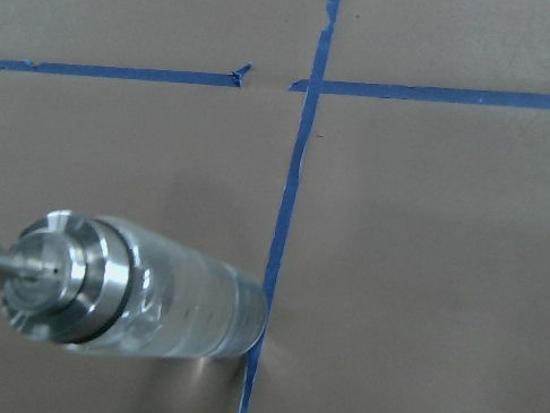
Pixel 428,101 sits thirty-five centimetres from the camera.
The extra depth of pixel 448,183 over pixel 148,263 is eleven centimetres.
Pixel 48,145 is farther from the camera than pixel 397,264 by eleven centimetres.
